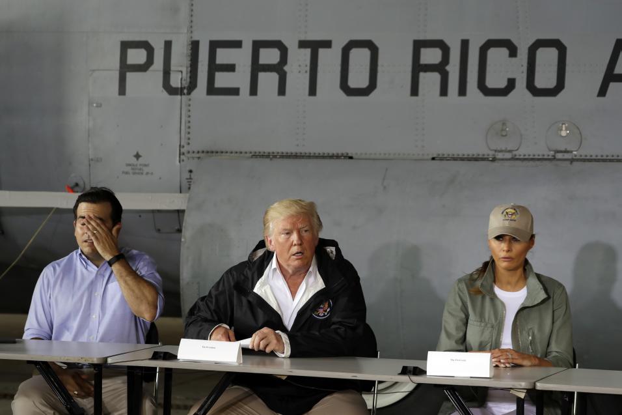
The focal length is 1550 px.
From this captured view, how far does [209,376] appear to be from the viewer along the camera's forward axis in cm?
1344

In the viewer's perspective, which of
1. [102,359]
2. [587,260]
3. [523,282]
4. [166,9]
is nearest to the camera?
[102,359]

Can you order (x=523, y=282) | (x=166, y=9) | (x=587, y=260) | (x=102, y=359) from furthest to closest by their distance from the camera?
1. (x=166, y=9)
2. (x=587, y=260)
3. (x=523, y=282)
4. (x=102, y=359)

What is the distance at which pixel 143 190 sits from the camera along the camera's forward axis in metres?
11.6

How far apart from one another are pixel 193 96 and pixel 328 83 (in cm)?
105

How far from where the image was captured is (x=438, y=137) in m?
10.7

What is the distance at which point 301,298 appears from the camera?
766 cm

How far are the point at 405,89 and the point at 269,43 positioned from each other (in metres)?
1.07

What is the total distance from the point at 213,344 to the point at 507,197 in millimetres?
3829

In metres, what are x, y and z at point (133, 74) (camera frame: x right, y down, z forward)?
(-1.32, -0.99, 11.55)

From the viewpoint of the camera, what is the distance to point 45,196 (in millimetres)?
11078

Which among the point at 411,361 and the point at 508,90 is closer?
the point at 411,361

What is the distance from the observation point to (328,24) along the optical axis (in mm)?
11086

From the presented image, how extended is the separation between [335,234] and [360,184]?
15.8 inches

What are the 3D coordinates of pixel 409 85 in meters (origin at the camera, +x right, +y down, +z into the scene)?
(0.69, -0.85, 10.87)

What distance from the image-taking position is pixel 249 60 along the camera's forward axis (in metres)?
11.2

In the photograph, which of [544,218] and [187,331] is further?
[544,218]

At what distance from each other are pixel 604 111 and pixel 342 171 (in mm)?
1807

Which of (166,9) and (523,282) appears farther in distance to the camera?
(166,9)

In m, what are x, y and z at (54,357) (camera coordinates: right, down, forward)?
(-1.09, 0.64, 6.60)

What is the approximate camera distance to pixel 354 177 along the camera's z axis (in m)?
10.5

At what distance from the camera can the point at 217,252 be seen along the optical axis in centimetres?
1044

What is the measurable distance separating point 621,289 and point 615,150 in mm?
1198
